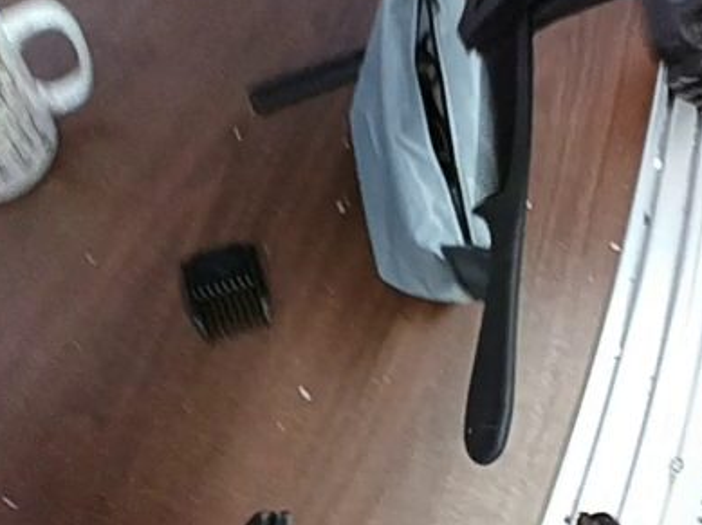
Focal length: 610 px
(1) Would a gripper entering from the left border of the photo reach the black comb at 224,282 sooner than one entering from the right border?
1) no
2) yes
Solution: 2
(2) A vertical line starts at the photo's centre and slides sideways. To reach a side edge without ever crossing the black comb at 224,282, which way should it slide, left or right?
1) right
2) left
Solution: 1
